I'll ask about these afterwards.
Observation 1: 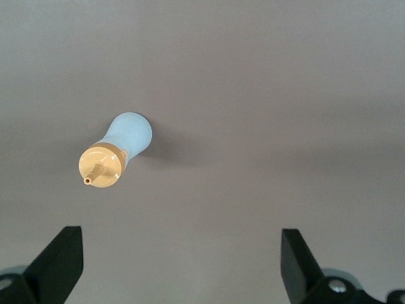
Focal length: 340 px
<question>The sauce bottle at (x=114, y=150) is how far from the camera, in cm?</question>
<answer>Around 41.8cm.</answer>
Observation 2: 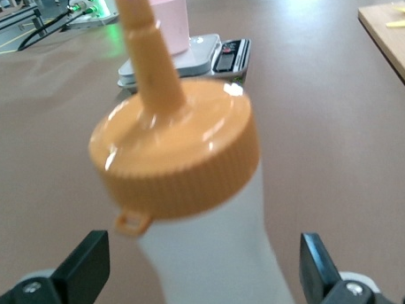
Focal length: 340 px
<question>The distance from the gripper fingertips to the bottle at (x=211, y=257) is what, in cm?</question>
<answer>6.3cm away.</answer>
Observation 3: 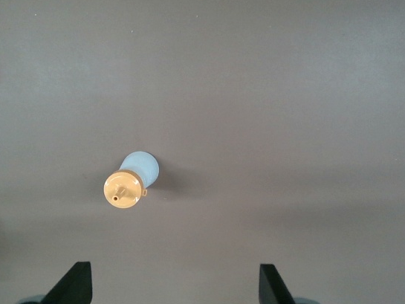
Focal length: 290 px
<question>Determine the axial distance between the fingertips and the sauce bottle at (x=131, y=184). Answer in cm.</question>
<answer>About 23.8cm.</answer>
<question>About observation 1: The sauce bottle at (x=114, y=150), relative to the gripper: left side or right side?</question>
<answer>Left!</answer>
